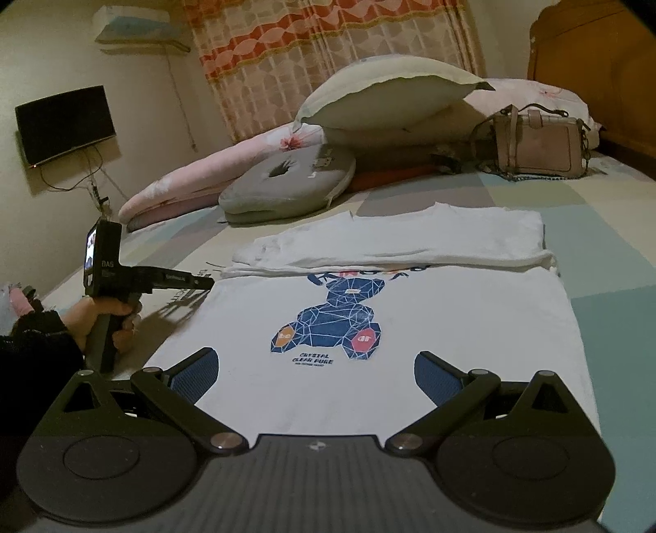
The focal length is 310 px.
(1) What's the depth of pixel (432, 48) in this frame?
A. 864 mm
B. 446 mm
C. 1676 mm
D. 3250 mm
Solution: C. 1676 mm
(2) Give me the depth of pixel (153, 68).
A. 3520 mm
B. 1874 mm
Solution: B. 1874 mm
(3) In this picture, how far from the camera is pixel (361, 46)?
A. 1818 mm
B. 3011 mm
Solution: A. 1818 mm
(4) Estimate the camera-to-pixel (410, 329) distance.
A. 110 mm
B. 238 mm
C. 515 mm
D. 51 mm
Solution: B. 238 mm
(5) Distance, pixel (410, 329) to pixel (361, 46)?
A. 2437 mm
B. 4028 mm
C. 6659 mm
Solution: A. 2437 mm
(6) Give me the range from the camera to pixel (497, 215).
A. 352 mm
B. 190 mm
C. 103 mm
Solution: A. 352 mm
